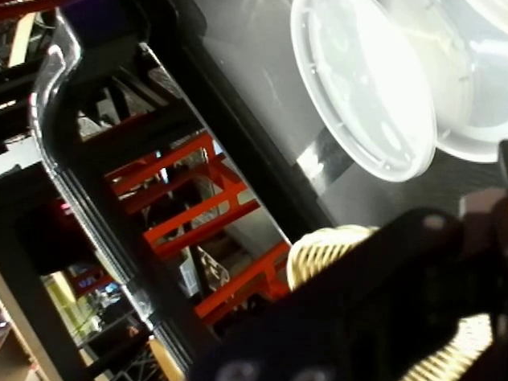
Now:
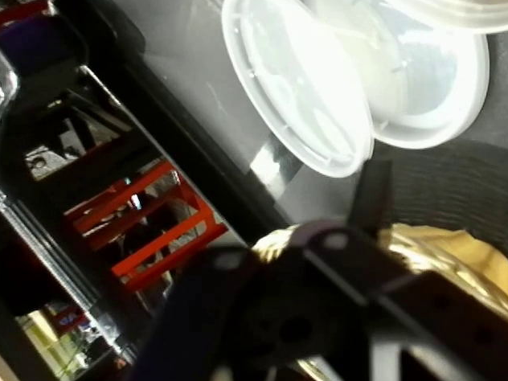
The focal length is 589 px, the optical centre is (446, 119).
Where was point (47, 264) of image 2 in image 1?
[89, 234]
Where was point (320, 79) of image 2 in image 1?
[385, 81]
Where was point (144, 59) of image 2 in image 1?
[203, 42]
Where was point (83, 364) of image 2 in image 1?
[96, 327]
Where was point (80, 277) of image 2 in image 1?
[120, 251]
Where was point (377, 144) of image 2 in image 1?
[437, 152]
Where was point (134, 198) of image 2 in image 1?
[162, 172]
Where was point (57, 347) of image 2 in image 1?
[73, 308]
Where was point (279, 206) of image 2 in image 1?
[322, 202]
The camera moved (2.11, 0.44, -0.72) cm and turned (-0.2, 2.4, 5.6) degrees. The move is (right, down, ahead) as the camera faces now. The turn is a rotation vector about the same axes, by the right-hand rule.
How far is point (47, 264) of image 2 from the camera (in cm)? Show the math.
Same point in image 1: (89, 234)
Lens distortion: small
Without the rotation = (89, 234) rotated by (0.2, -2.4, -5.6) degrees = (68, 271)
Parallax in x = 68 - 47 = 21 px
Pixels from centre = 68 - 446 = -378 px
Depth = (focal length * move right - pixels from centre * move ahead) / parallax = (589 * 2.11 - (-378) * (-0.72)) / 21 = (1242.79 - 272.16) / 21 = 970.63 / 21 = 46.2 cm
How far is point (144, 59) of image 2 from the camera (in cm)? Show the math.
Same point in image 1: (203, 42)
Lens distortion: small
Without the rotation = (203, 42) rotated by (0.2, -2.4, -5.6) degrees = (167, 64)
Parallax in x = 167 - 144 = 23 px
Pixels from centre = 167 - 446 = -279 px
Depth = (focal length * move right - pixels from centre * move ahead) / parallax = (589 * 2.11 - (-279) * (-0.72)) / 23 = (1242.79 - 200.88) / 23 = 1041.91 / 23 = 45.3 cm
